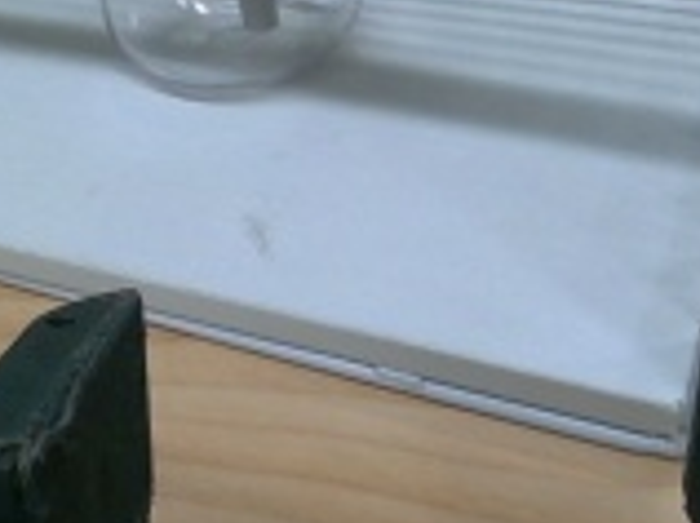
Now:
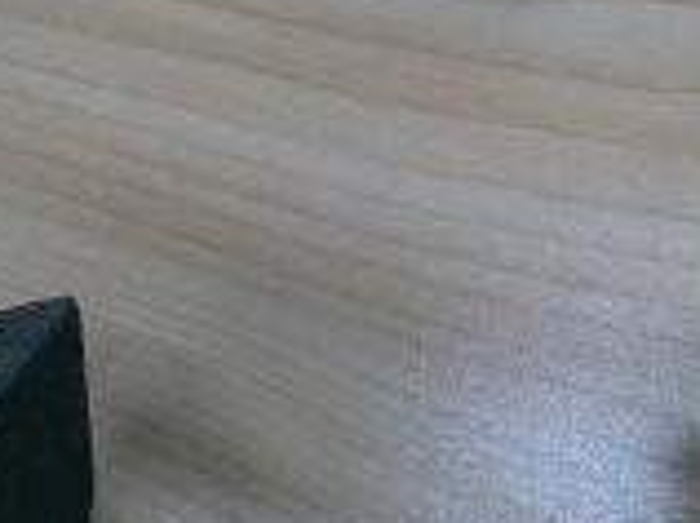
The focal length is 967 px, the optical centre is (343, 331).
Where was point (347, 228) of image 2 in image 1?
out of view
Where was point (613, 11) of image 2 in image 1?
out of view
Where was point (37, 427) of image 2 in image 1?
on the gripper
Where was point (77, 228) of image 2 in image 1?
out of view
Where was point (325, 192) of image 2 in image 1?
out of view
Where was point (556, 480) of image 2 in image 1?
out of view
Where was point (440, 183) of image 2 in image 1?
out of view
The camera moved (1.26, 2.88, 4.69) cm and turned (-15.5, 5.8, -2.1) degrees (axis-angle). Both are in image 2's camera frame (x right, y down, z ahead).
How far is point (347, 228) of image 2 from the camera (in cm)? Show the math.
In image 1: out of view, so can't triangulate
Depth by eye ≈ 12.0 cm
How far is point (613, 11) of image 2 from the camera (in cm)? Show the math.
In image 1: out of view, so can't triangulate
Depth by eye ≈ 13.8 cm
